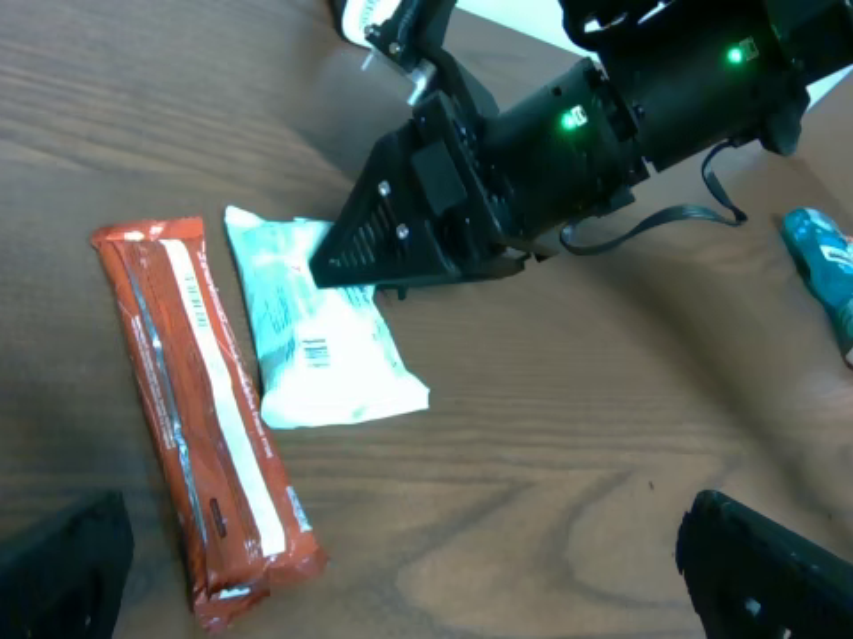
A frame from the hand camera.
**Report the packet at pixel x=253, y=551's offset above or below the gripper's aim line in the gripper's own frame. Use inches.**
It's 3.7 inches down.

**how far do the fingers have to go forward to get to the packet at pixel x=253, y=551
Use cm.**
Around 8.0 centimetres forward.

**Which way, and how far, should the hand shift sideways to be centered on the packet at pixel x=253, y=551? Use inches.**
Around 2.1 inches left.

